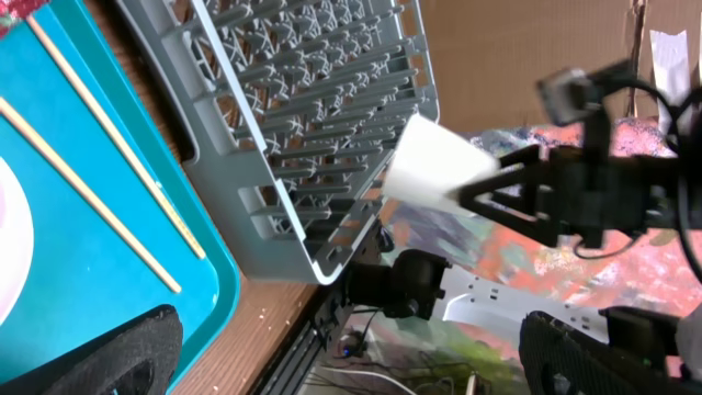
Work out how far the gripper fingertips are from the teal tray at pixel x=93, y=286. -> ~27.2 cm
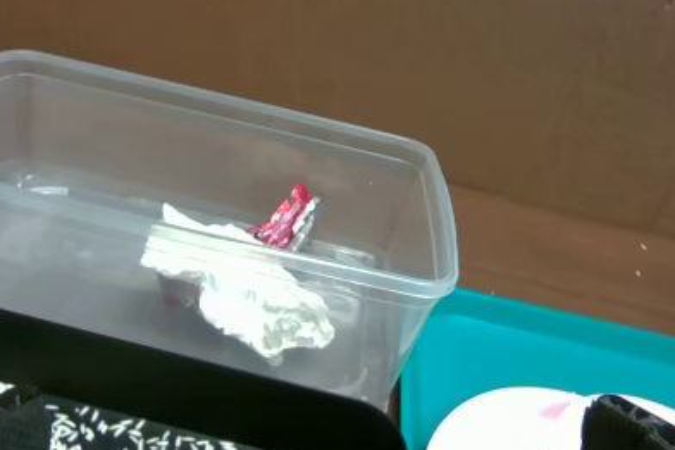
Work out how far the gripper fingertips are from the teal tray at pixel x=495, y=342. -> ~32.7 cm
